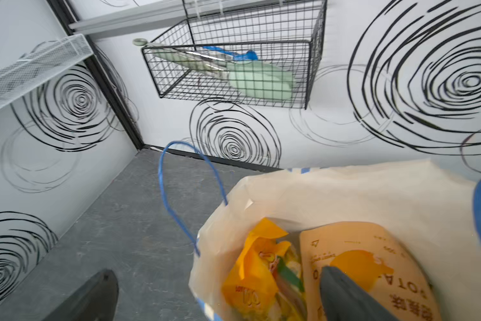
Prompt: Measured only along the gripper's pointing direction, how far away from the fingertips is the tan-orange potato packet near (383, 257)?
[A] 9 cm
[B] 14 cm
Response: B

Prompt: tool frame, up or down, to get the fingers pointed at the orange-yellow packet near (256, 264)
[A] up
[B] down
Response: B

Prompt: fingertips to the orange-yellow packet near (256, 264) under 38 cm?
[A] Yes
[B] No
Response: A

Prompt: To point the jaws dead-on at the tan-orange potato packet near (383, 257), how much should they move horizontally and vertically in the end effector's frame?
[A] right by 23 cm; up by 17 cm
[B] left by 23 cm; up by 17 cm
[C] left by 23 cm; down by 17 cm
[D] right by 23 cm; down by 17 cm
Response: D

